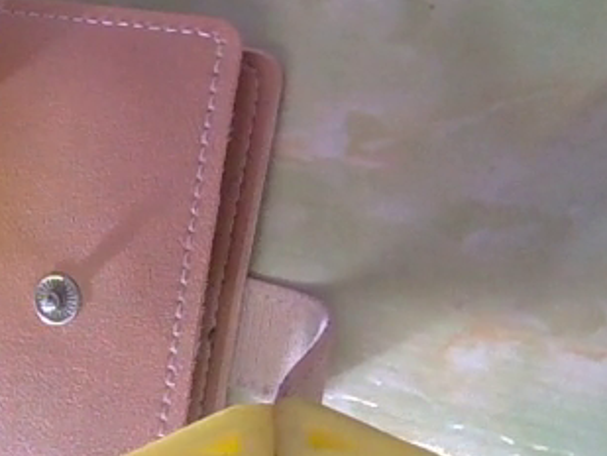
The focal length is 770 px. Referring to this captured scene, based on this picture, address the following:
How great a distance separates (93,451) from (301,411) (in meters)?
0.07

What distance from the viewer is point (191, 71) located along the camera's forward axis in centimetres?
12.9

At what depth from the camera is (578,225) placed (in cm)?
12.7

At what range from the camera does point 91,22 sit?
0.13 metres

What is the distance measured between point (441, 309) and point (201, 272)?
0.137 ft

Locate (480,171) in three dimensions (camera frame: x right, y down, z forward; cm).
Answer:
(2.9, -1.0, 12.9)

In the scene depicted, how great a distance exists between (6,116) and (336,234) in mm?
64

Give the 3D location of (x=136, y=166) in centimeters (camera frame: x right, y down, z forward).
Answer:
(-2.9, -1.1, 13.3)

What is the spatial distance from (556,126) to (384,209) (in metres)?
0.03

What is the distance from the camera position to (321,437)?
8.4 cm

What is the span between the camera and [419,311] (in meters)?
0.14

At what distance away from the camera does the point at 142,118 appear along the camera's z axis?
0.431ft

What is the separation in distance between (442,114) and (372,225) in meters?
0.02

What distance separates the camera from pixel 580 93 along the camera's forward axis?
0.12 metres

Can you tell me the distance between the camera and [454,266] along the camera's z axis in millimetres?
133

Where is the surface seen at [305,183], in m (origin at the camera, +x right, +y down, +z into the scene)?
(0.000, -0.008, 0.137)

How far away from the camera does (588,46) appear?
0.12 metres

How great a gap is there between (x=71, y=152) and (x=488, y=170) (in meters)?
0.07
